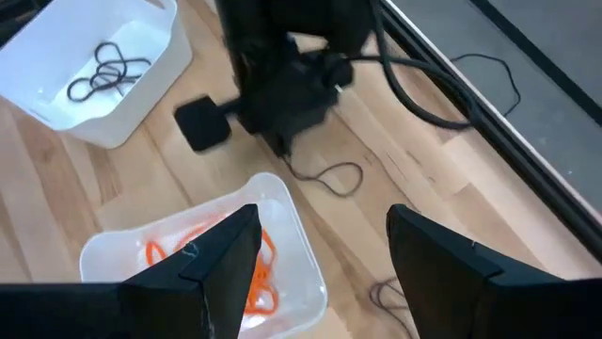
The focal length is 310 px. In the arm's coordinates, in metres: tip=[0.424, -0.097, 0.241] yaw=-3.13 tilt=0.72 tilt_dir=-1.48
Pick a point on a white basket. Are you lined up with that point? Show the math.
White basket: at (47, 56)
Going straight down, the gripper lands at: (323, 262)
Error right in the image: about -0.334 m
Error up in the image: about 0.238 m
Image right, in the arm's axes = (cos(yaw), sin(yaw)) = (cos(-3.13), sin(-3.13)) = (-1.000, -0.012)
Image up, in the arm's axes = (-sin(yaw), cos(yaw)) = (0.012, -1.000)
Move = error right * image right + error up * image up = -0.334 * (-1.000, -0.012) + 0.238 * (0.012, -1.000) = (0.337, -0.234) m
Target = tip + move = (0.424, -0.097) + (0.337, -0.234) = (0.761, -0.331) m
Distance to move = sqrt(0.337^2 + (-0.234)^2) = 0.410 m
Lined up (within 0.02 m)? 0.410 >= 0.02, so no
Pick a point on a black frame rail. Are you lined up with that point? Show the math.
Black frame rail: at (509, 146)
Going straight down, the gripper lands at: (323, 262)
Error right in the image: about 0.226 m
Error up in the image: about 0.130 m
Image right, in the arm's axes = (cos(yaw), sin(yaw)) = (cos(-3.13), sin(-3.13)) = (-1.000, -0.012)
Image up, in the arm's axes = (-sin(yaw), cos(yaw)) = (0.012, -1.000)
Move = error right * image right + error up * image up = 0.226 * (-1.000, -0.012) + 0.130 * (0.012, -1.000) = (-0.224, -0.133) m
Target = tip + move = (0.424, -0.097) + (-0.224, -0.133) = (0.200, -0.230) m
Distance to move = sqrt((-0.224)^2 + (-0.133)^2) = 0.261 m
Lined up (within 0.02 m)? 0.261 >= 0.02, so no
